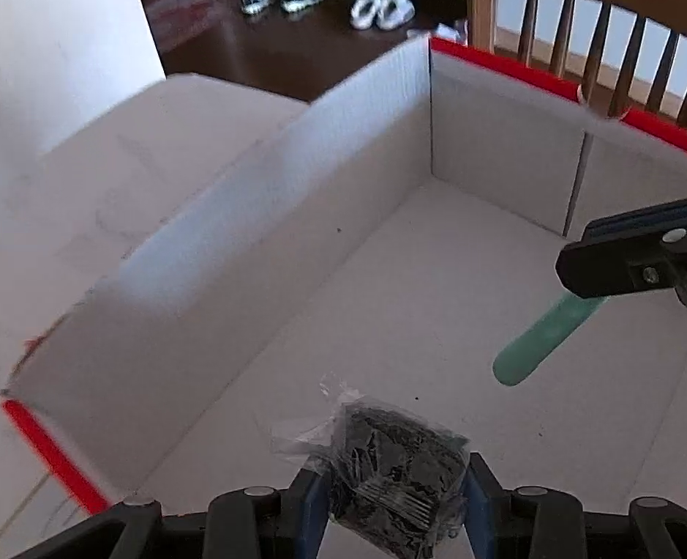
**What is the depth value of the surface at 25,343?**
It's 31.8 cm away.

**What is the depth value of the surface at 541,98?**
It's 25.7 cm away.

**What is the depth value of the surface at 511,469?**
It's 24.5 cm away.

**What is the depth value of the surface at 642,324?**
It's 27.7 cm away.

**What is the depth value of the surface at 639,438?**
It's 24.3 cm away.

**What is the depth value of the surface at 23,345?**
It's 31.6 cm away.

